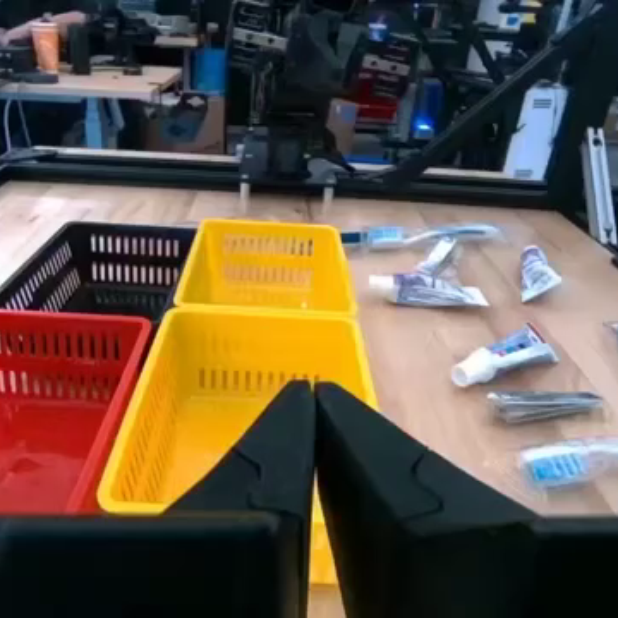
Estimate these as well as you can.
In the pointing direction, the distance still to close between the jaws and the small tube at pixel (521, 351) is 10.1 in.
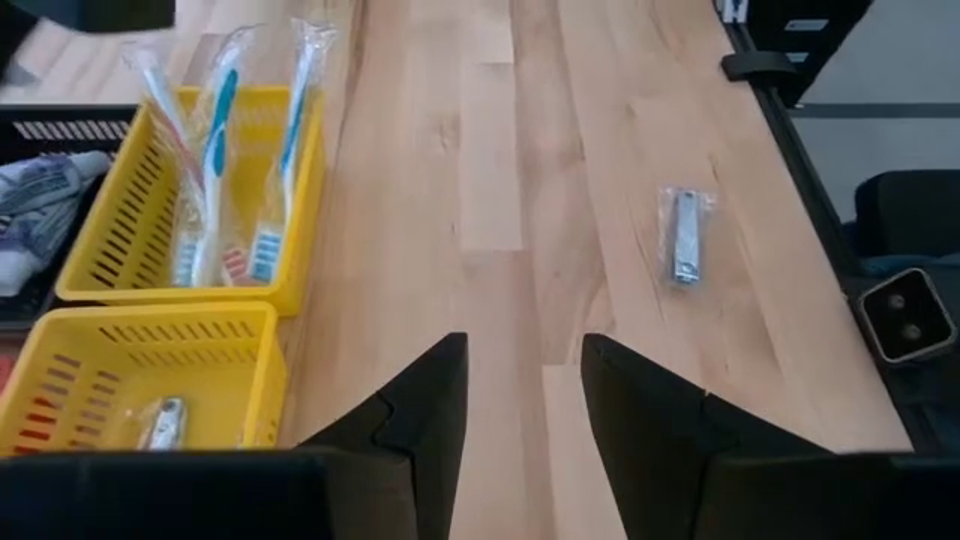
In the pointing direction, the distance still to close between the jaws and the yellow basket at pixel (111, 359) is 5.0 in.
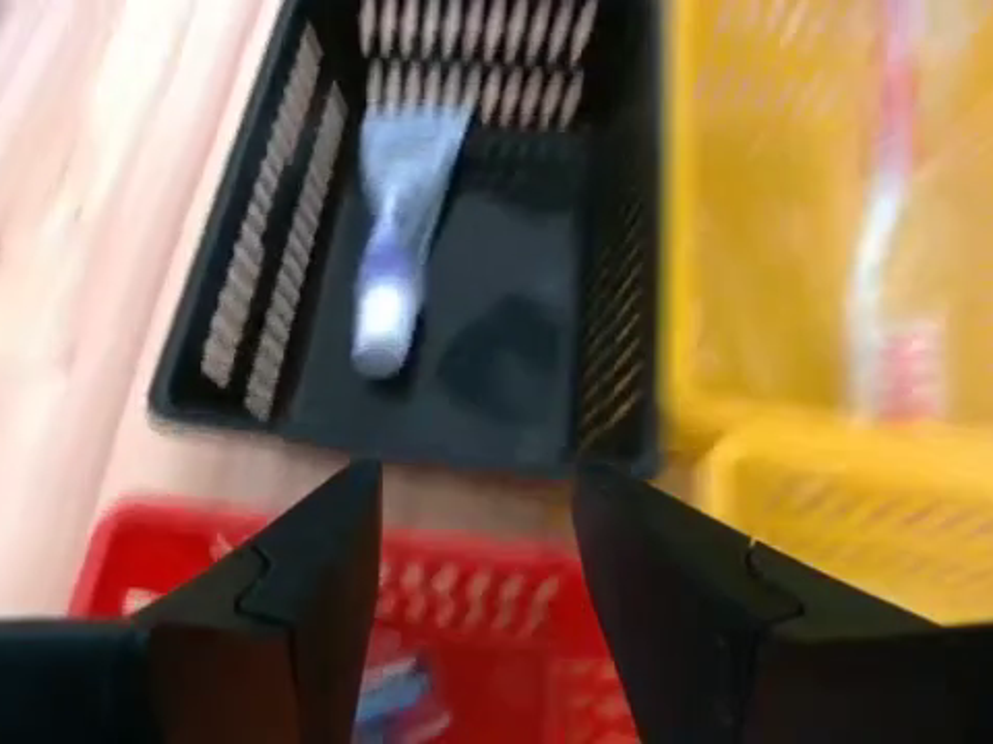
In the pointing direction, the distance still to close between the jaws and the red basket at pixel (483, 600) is 1.0 in.
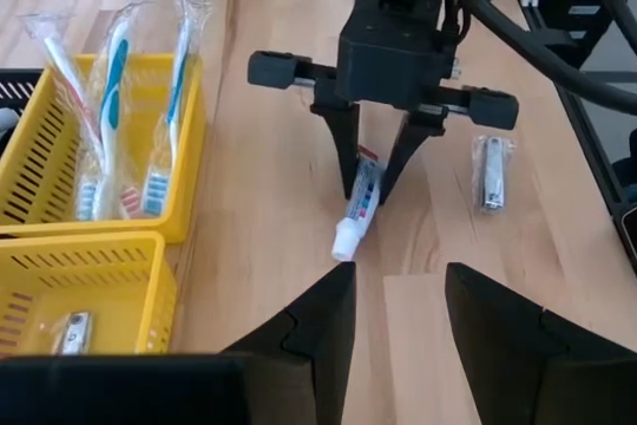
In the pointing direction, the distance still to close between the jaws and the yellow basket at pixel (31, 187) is 5.9 in.
